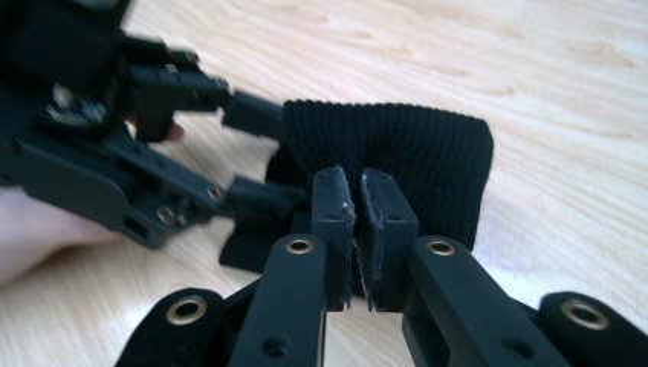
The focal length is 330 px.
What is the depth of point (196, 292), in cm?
6.1
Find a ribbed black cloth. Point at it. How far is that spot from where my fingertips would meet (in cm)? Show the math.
Where the fingertips would meet: at (349, 202), depth ≈ 11.2 cm
Ribbed black cloth: at (425, 144), depth ≈ 12.0 cm
Forward = object depth - fingertip depth = 12.0 - 11.2 = 0.8 cm
Right of the fingertips ≈ 2.8 cm
Down from the fingertips ≈ -2.1 cm
Distance = √(forward² + right² + down²) = √(0.8² + 2.8² + (-2.1)²) = 3.6 cm
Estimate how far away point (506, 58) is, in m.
0.231
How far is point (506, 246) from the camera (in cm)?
15.6
